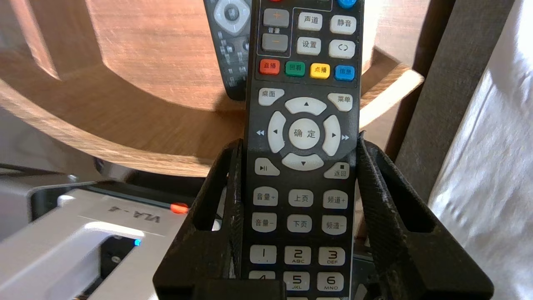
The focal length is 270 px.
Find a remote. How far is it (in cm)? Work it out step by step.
Location: (306, 36)
Edge pixels: (244, 146), (354, 151)
Span in pixels = sqrt((354 - 244)^2 + (151 - 146)^2) = 110 px
Actual span ≈ 3.9 cm
Depth = focal length * actual span / span in pixels = 270 * 3.9 / 110 = 9.6 cm
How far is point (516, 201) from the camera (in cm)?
32.9
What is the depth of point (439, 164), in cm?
49.5
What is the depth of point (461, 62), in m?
0.474
